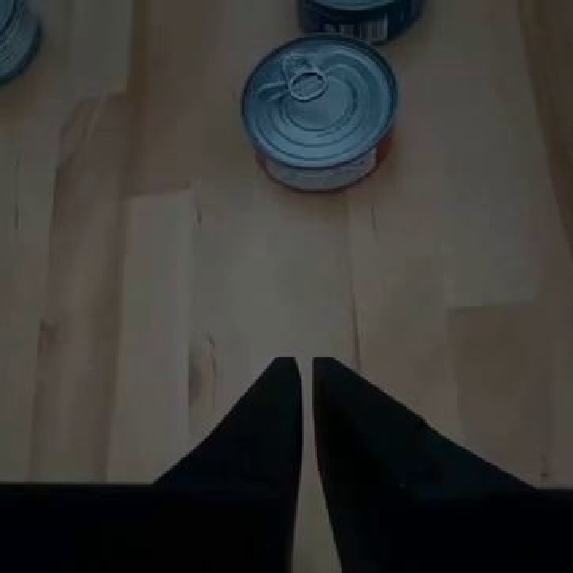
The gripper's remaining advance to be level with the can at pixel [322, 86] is 21.1 centimeters.
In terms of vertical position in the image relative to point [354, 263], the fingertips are further down.
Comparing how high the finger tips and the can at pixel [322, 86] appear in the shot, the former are lower.
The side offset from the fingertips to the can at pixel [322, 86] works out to 2.6 centimeters to the right.
